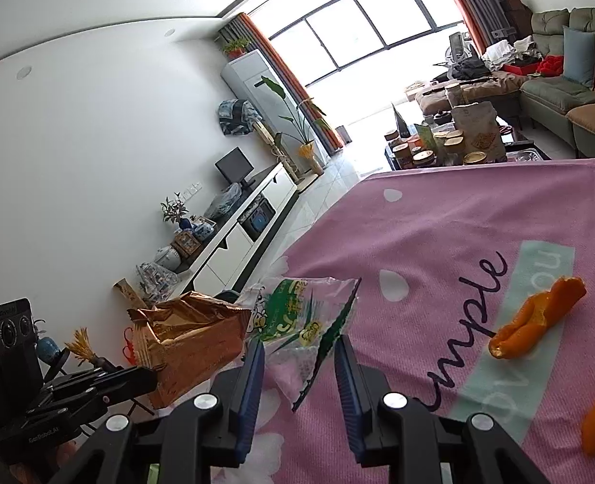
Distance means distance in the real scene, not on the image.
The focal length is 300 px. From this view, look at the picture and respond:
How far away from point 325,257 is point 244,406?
0.815 ft

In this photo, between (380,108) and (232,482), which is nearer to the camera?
(232,482)

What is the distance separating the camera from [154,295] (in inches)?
66.18

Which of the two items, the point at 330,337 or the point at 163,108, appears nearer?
the point at 330,337

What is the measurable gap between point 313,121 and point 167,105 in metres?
1.770

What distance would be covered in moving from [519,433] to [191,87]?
11.088ft

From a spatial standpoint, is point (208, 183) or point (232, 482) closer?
point (232, 482)

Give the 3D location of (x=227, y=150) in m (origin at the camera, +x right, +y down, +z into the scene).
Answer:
(-0.715, -0.952, 2.901)

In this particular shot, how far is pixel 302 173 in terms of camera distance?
341.2cm

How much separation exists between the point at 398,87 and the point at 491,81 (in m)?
2.620

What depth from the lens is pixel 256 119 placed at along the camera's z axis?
3004 millimetres

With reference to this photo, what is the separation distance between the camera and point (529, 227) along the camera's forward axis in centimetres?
18.7

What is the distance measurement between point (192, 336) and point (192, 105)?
9.968 feet

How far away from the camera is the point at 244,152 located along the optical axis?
3.088 metres

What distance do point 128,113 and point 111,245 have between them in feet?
3.836

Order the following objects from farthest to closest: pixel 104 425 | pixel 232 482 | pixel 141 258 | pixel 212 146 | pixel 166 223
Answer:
pixel 212 146, pixel 166 223, pixel 141 258, pixel 232 482, pixel 104 425

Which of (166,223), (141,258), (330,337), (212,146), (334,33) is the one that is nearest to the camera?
(330,337)

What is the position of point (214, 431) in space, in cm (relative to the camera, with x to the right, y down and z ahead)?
(-2.3, 5.0, 6.5)

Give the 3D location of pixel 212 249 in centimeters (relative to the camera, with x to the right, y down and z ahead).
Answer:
(-57.7, 4.4, 194.6)

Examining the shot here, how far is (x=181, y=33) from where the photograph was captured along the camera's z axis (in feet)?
8.366

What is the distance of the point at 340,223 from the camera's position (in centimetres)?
36.3

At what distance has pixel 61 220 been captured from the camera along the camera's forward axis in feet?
4.700

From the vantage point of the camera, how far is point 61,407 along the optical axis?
116 millimetres
